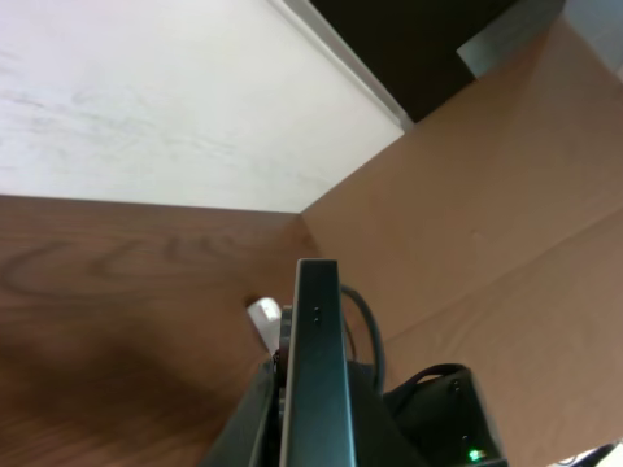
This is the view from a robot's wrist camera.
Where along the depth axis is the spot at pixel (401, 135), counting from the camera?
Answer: Roughly 1.053 metres.
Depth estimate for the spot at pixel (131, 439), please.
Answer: About 0.438 metres.
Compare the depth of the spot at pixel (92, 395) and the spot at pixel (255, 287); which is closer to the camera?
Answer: Closer: the spot at pixel (92, 395)
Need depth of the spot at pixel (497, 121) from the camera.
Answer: Roughly 0.944 metres.
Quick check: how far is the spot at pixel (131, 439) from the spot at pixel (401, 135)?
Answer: I'd say 0.871 metres.
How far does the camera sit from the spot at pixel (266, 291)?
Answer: The depth is 0.820 metres.
